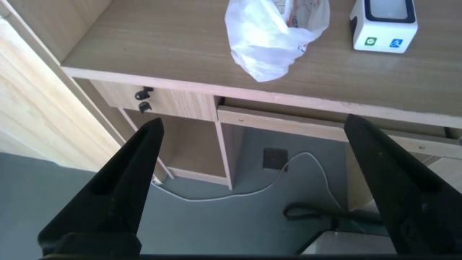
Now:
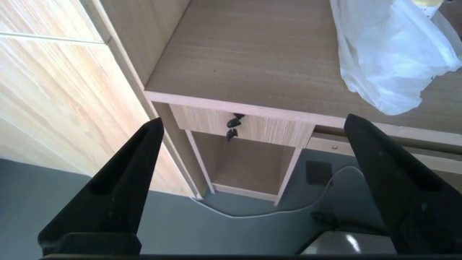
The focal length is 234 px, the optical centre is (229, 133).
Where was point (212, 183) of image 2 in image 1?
[167, 166]
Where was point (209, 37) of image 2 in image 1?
[129, 22]
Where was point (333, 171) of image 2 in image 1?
[289, 157]
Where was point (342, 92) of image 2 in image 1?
[230, 64]
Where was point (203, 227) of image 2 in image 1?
[161, 209]
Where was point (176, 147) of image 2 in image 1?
[114, 126]
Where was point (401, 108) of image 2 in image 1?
[268, 75]
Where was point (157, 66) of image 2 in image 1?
[77, 46]
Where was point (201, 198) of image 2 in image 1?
[160, 182]
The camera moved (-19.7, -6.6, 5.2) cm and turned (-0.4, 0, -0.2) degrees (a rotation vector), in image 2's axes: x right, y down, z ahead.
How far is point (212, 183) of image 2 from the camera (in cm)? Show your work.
Match in image 1: (167, 166)
Lens distortion: small
Without the rotation = (167, 166) rotated by (0.4, 0, 0.2) degrees = (167, 164)
Parallax in x = 167 - 212 = -45 px
Pixels from centre = 167 - 229 = -62 px
Depth = (focal length × move right - pixels from centre × move ahead) / parallax = (234 × (-19.7) - (-62) × 5.2) / (-45) = (-4609.8 - (-322.4)) / (-45) = -4287.4 / (-45) = 95.3 cm
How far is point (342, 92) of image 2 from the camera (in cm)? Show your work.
Match in image 1: (230, 64)
Lens distortion: small
Without the rotation = (230, 64) rotated by (0.4, 0, 0.2) degrees = (230, 62)
Parallax in x = 230 - 342 = -112 px
Pixels from centre = 230 - 229 = 1 px
Depth = (focal length × move right - pixels from centre × move ahead) / parallax = (234 × (-19.7) - 1 × 5.2) / (-112) = (-4609.8 - 5.2) / (-112) = -4615 / (-112) = 41.2 cm
